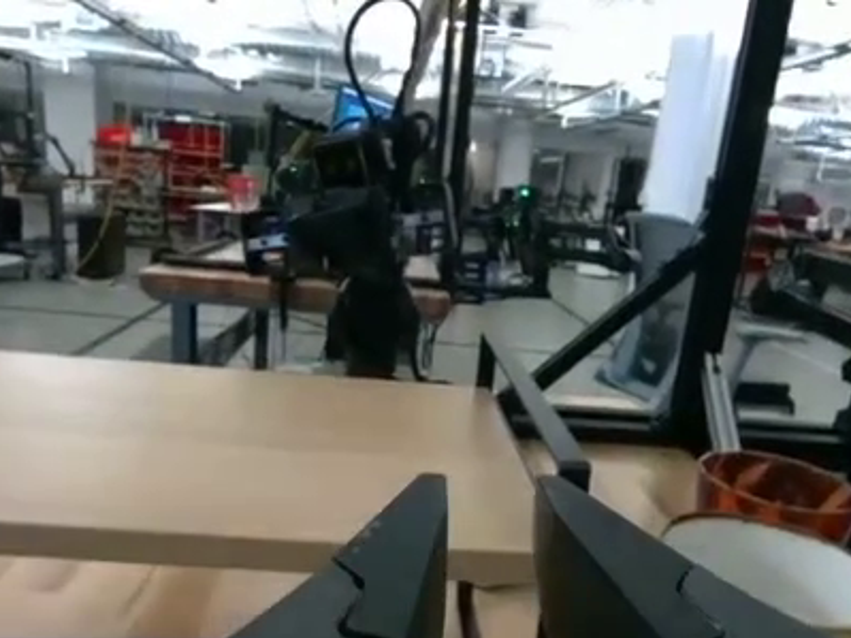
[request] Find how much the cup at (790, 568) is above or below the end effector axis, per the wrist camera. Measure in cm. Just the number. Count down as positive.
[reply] 11.9
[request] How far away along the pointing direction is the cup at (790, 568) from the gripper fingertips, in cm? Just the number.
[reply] 15.7
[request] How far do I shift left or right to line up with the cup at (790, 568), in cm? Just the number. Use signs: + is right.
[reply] 14.2
